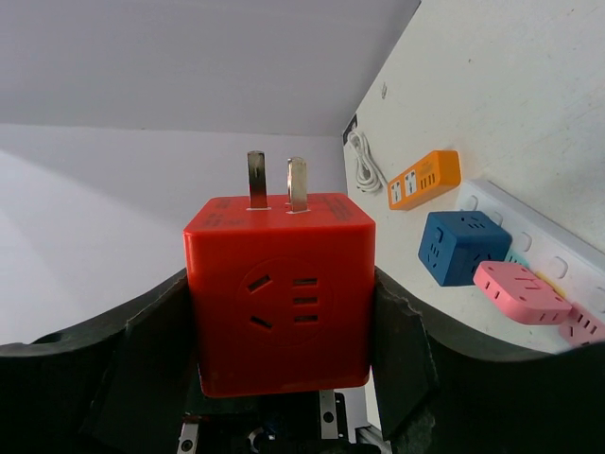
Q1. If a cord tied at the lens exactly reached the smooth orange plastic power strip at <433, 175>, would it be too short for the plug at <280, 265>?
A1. No

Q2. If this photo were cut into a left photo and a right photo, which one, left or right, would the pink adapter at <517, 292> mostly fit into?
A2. Right

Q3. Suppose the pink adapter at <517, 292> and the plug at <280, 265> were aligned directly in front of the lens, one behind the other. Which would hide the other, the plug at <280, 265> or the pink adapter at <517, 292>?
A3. The plug

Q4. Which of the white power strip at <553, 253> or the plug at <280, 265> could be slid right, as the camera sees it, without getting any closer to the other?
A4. The white power strip

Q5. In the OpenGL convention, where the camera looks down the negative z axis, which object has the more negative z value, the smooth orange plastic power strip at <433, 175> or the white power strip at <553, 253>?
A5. The smooth orange plastic power strip

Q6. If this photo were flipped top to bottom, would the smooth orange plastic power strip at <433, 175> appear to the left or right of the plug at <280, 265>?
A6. Right

